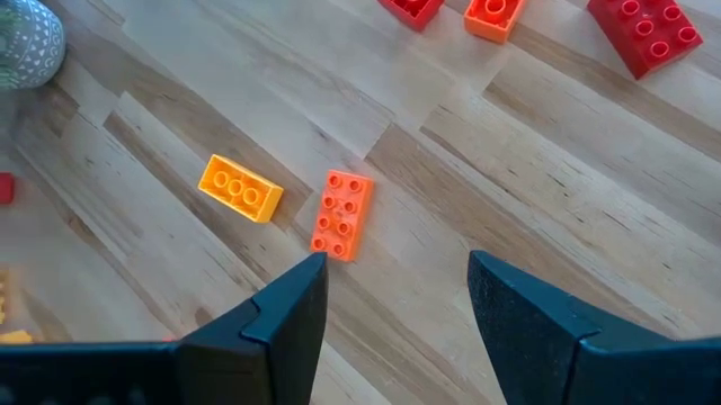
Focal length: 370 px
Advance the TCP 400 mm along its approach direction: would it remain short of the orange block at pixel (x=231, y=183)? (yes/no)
no
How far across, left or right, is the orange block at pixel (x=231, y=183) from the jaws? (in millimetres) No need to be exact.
left by 119
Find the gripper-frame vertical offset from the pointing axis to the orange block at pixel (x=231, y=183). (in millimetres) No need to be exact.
down by 32
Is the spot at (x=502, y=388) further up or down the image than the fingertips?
down
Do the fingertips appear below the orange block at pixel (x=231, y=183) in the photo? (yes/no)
yes
